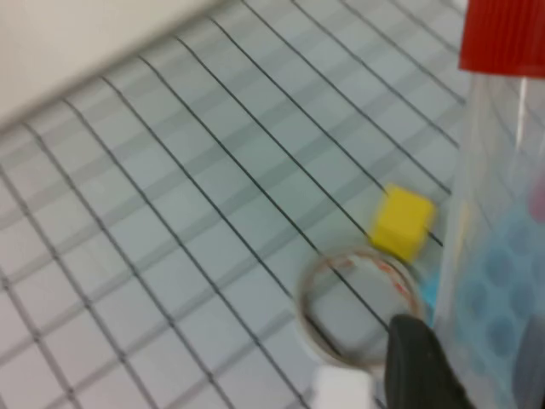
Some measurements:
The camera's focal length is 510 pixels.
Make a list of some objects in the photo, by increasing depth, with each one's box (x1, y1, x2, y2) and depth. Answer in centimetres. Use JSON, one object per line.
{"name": "white plastic object", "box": [312, 366, 376, 409], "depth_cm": 32.9}
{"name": "blue object", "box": [420, 271, 439, 326], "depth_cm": 37.8}
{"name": "yellow cube", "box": [370, 184, 435, 262], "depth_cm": 38.0}
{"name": "beige tape roll", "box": [295, 246, 425, 376], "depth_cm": 38.4}

